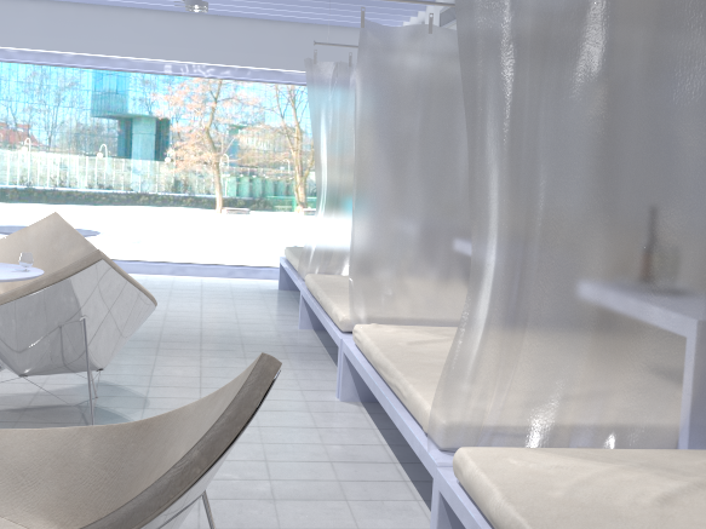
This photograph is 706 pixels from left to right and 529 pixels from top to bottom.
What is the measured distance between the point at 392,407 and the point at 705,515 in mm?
1580

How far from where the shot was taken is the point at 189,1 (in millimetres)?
7853

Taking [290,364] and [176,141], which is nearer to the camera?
[290,364]

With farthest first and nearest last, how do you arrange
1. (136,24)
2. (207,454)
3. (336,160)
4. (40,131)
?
1. (40,131)
2. (136,24)
3. (336,160)
4. (207,454)

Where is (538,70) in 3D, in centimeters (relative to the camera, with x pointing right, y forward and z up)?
(54, 307, 56)

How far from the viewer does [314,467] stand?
162 inches

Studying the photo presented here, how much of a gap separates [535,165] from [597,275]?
371 millimetres

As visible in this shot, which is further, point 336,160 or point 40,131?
point 40,131

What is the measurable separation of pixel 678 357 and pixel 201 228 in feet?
30.0

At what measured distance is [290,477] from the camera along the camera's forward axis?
13.0ft

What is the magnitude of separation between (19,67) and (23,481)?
970cm

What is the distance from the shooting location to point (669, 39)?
311cm

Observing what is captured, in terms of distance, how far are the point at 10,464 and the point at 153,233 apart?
940 centimetres

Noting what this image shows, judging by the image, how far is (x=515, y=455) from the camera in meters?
2.91

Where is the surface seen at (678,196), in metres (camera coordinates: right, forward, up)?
(0.97, 3.15, 0.20)

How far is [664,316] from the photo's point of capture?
3.19 meters

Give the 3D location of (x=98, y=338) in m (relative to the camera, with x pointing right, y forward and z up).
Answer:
(-1.05, 4.53, -0.30)

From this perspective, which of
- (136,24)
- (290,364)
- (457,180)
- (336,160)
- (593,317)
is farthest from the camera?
(136,24)

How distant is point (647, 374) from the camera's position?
321 cm

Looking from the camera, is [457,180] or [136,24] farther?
[136,24]

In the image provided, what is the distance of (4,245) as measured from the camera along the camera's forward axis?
6.41m

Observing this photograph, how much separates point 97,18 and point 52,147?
222 centimetres

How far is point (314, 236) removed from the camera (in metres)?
7.50
